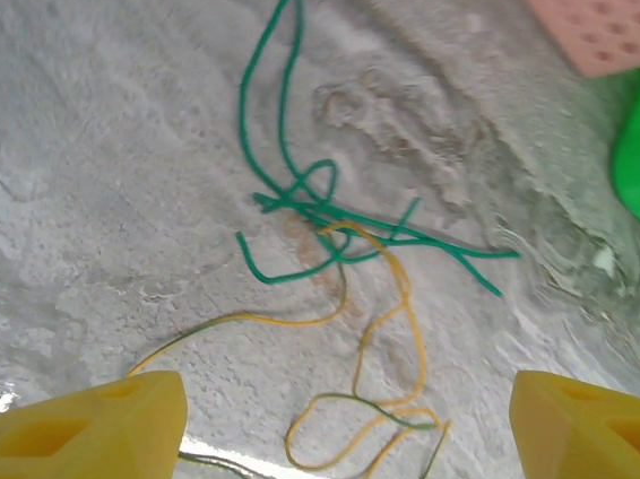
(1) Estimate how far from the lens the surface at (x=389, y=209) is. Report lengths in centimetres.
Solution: 22.8 centimetres
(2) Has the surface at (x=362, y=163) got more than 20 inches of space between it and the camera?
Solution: Nope
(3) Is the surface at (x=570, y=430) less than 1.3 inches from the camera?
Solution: Nope
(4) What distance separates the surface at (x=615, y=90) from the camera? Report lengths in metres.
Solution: 0.284 metres
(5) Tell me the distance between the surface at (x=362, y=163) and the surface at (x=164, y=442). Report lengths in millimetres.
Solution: 163 millimetres
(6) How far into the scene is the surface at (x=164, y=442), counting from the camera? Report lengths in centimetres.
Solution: 8.7 centimetres
